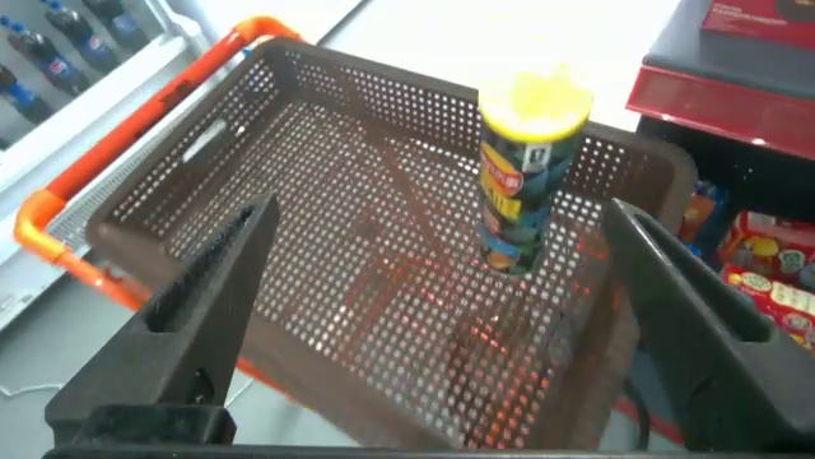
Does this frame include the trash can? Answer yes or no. No.
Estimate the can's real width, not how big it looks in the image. Roughly 6.2 cm.
